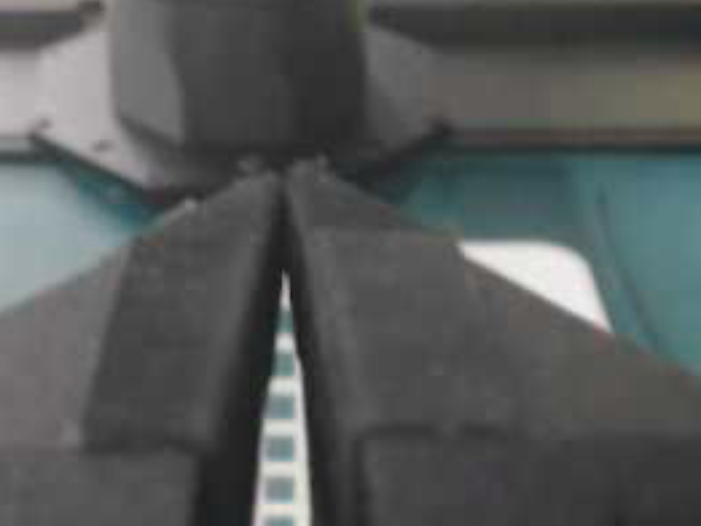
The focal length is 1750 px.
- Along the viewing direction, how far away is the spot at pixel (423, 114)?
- Maybe 0.731 m.
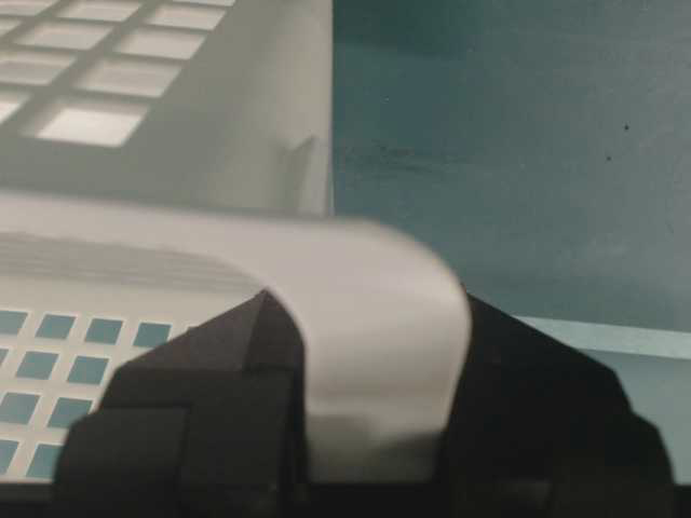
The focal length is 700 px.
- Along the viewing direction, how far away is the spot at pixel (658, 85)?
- Maybe 0.183 m.
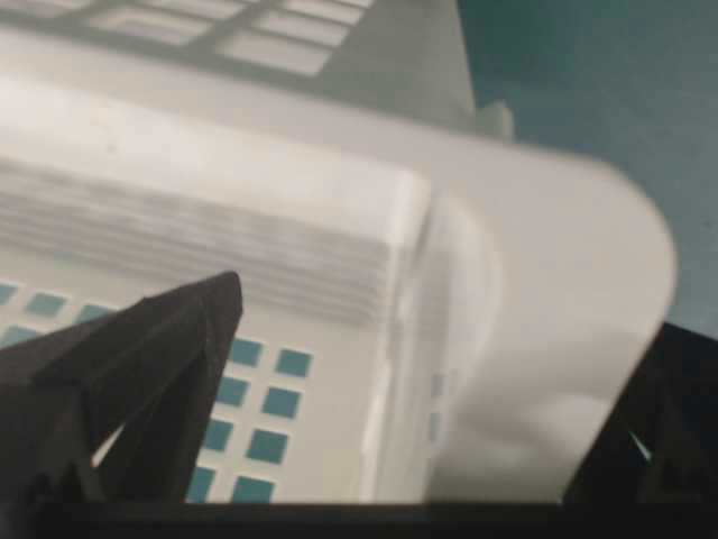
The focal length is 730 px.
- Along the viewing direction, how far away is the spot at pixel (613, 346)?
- Maybe 0.075 m.
